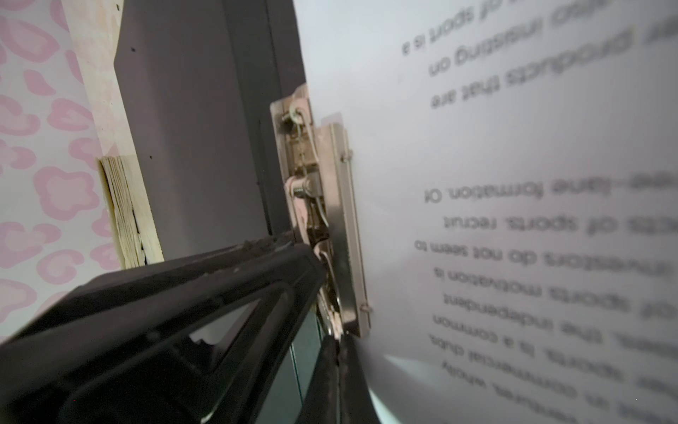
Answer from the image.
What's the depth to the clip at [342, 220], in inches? About 3.2 in.
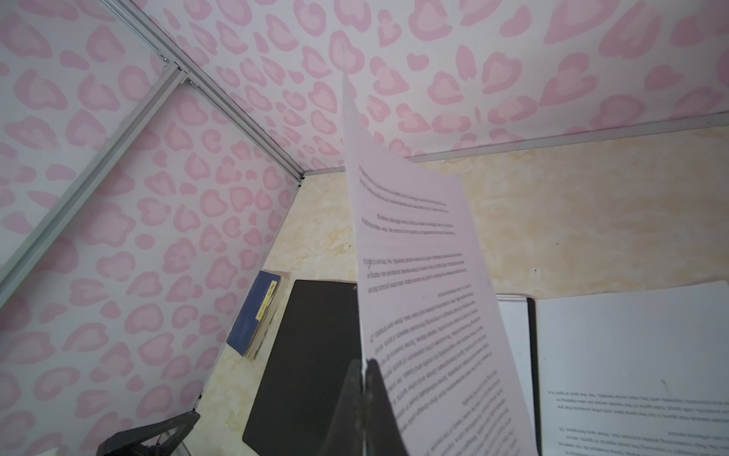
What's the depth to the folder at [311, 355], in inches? About 19.3 in.
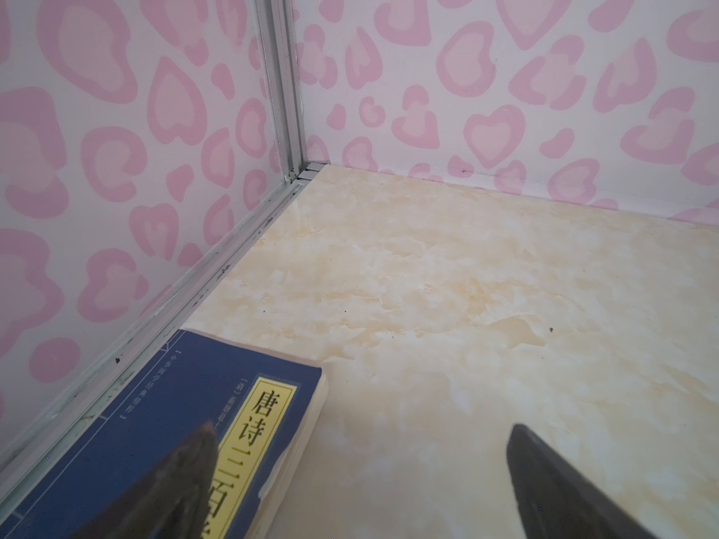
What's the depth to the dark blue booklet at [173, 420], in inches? About 7.2 in.
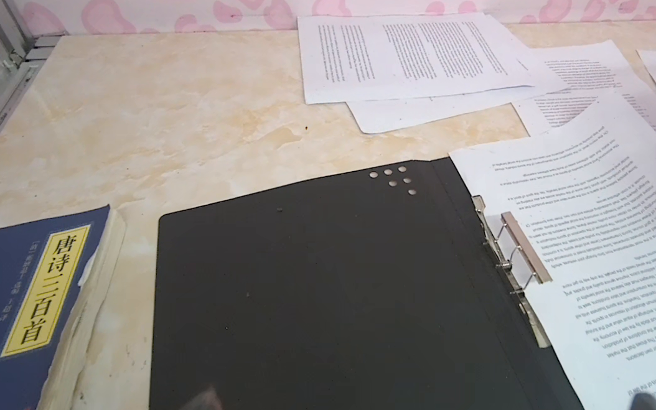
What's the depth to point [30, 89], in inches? About 20.9 in.
